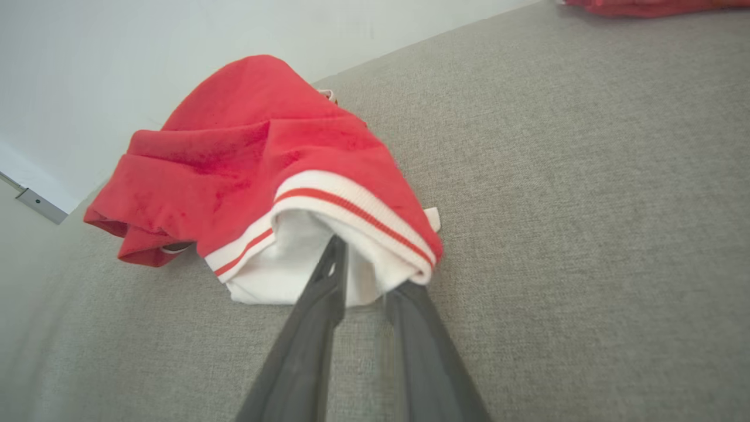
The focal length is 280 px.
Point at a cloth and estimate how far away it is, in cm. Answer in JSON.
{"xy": [311, 167], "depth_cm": 9.6}
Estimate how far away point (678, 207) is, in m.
0.108
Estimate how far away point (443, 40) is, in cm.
30.4
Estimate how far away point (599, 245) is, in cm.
11.1
